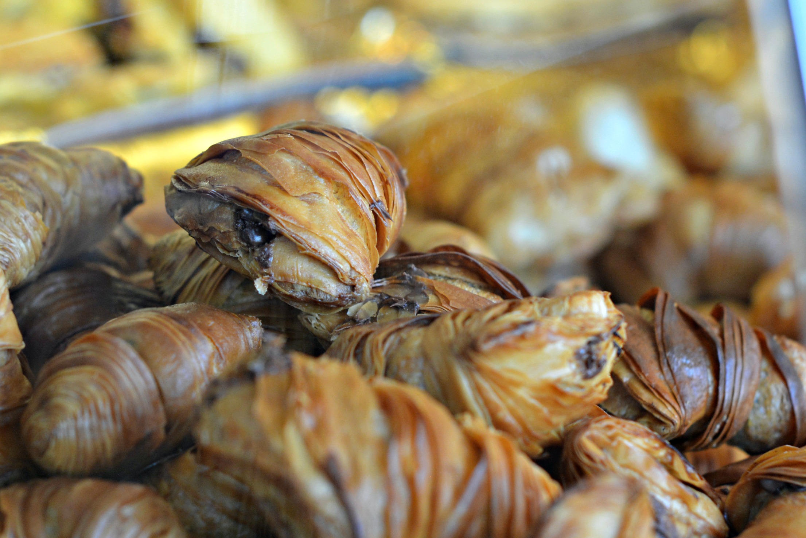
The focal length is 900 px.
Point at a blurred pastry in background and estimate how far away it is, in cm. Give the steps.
Pixel: (700, 244)
Opposite edges: (601, 275), (783, 219)
Apparent size = sqrt((783 - 601)**2 + (275 - 219)**2) = 190 px
True size ~ 7.5 cm
Depth = focal length * true size / apparent size = 900 * 7.5 / 190 = 35.5 cm
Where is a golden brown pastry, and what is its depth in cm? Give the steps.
Pixel: (536, 168)
Opposite edges: (381, 139), (681, 177)
Apparent size = sqrt((681 - 381)**2 + (177 - 139)**2) = 302 px
True size ~ 11.8 cm
Depth = focal length * true size / apparent size = 900 * 11.8 / 302 = 35.2 cm
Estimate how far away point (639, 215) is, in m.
0.359
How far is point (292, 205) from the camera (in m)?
0.186
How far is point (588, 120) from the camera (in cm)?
38.8
